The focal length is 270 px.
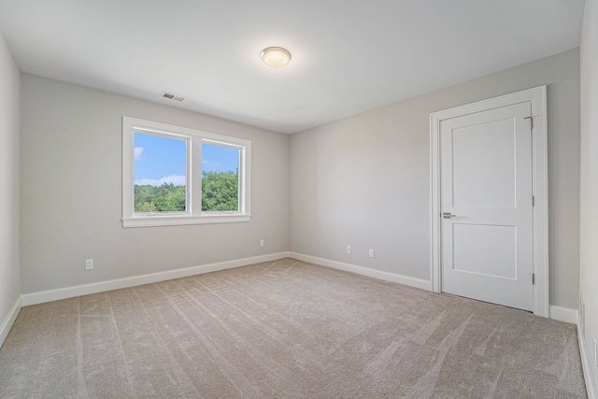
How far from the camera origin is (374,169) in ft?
13.2

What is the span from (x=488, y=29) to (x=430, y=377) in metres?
2.64

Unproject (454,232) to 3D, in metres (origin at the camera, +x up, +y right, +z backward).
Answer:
(-0.39, 1.85, -3.20)

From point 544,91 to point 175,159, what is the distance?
14.8ft

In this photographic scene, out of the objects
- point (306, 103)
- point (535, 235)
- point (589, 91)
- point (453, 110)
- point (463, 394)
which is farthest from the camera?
point (306, 103)

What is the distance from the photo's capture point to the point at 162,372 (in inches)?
68.0

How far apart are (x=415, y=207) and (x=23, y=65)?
4.65 meters

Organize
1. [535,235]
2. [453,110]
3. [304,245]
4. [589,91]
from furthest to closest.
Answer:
[304,245] → [453,110] → [535,235] → [589,91]

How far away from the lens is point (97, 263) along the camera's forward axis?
328 centimetres

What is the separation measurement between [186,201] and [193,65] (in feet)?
6.86

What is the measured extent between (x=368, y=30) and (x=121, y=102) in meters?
3.15

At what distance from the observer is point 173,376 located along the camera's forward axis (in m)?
1.69

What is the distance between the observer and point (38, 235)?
115 inches

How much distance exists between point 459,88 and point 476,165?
95 cm

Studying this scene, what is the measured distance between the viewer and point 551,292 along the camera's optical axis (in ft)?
8.29

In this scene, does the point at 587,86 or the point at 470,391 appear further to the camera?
the point at 587,86

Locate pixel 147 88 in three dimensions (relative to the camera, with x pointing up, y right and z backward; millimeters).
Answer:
(1356, -1852, -3275)

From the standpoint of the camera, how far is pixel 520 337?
217cm

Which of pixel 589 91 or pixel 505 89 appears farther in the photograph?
pixel 505 89

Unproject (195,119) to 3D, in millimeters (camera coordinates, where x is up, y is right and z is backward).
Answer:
(1245, -1599, -4160)

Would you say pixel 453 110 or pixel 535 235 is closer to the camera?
pixel 535 235

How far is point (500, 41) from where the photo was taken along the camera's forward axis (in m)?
2.35

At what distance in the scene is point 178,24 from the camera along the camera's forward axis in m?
2.13
